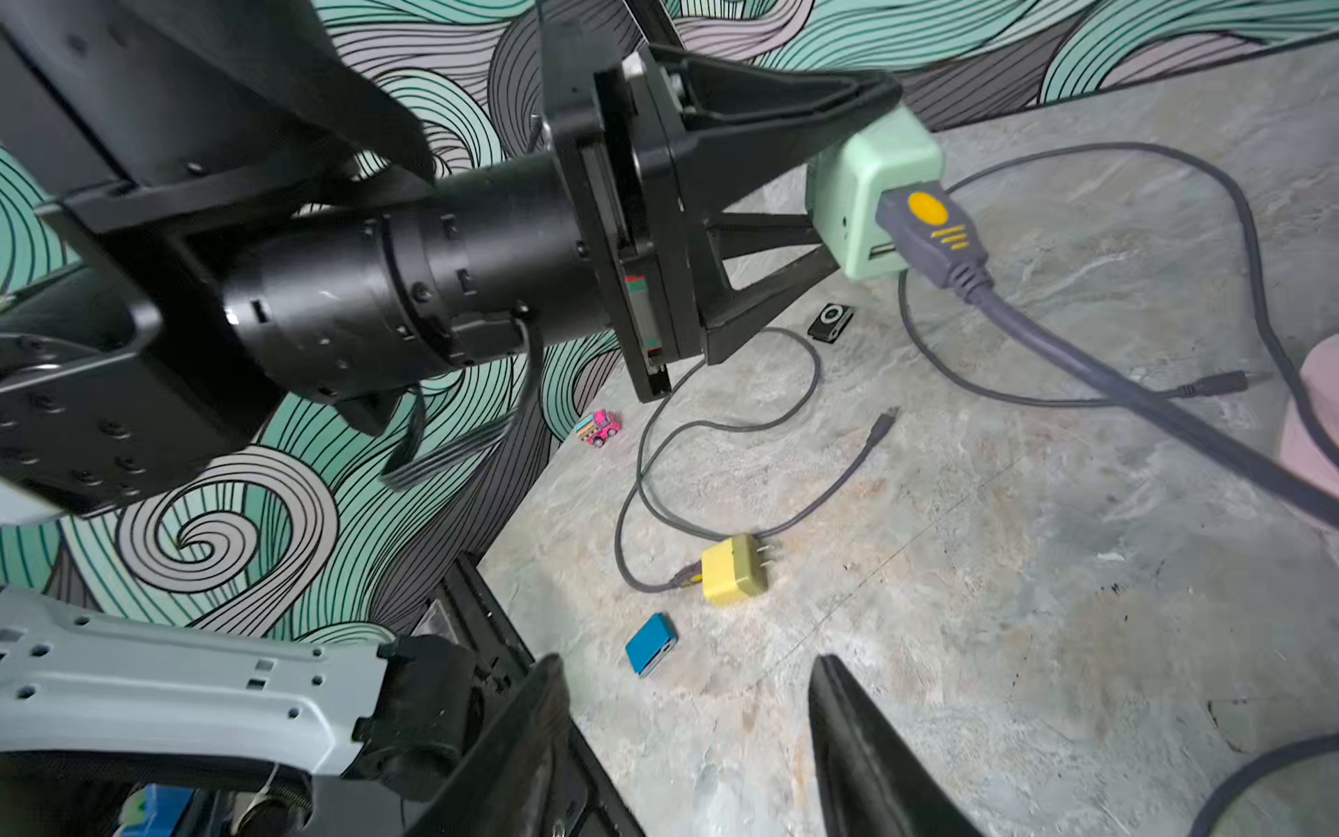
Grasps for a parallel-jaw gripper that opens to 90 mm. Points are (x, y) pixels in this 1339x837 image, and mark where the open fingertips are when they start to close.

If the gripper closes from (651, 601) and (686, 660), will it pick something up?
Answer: Yes

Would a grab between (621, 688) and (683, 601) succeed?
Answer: Yes

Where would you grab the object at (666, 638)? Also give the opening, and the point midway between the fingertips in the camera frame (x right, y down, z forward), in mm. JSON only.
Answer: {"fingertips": [[623, 674], [684, 615]], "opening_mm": 71, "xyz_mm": [-23, 184, 401]}

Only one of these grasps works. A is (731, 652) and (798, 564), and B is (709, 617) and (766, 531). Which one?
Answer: B

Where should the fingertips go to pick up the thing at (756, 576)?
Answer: [[736, 529], [752, 627]]

